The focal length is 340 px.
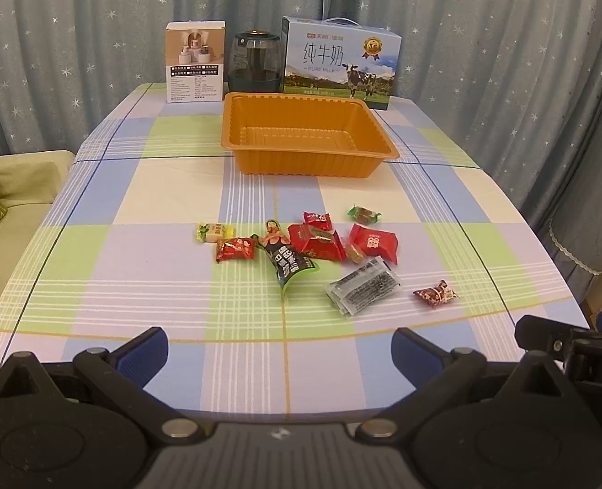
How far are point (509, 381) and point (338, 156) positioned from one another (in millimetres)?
460

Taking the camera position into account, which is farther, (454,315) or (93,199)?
(93,199)

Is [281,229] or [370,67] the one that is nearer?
[281,229]

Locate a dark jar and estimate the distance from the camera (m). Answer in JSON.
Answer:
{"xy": [254, 61], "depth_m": 0.683}

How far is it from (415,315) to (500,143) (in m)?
1.171

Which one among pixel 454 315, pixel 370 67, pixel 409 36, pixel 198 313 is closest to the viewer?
pixel 198 313

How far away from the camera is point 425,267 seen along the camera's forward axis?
0.420m

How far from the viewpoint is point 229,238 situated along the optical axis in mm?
405

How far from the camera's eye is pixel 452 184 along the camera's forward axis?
1.918 feet

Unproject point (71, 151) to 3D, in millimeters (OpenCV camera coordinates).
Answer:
(-778, -324, 945)

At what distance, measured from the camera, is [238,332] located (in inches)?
12.68

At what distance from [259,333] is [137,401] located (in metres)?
0.265

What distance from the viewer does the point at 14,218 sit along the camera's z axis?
815mm

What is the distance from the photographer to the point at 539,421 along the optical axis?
0.052 meters

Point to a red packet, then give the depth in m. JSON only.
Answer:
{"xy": [374, 242], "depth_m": 0.408}

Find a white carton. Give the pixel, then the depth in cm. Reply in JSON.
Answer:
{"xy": [195, 62], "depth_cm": 65.8}

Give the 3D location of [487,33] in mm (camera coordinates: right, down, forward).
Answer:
(644, -710, 864)

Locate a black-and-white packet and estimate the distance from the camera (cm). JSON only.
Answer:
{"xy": [363, 287], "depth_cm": 35.6}

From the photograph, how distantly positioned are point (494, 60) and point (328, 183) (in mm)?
961

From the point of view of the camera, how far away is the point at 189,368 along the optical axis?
0.287m

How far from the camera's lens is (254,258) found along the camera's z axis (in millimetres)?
395

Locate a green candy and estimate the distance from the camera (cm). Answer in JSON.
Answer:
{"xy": [363, 215], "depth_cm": 46.0}

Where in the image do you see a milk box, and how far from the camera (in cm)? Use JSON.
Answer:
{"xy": [342, 64], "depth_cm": 71.7}
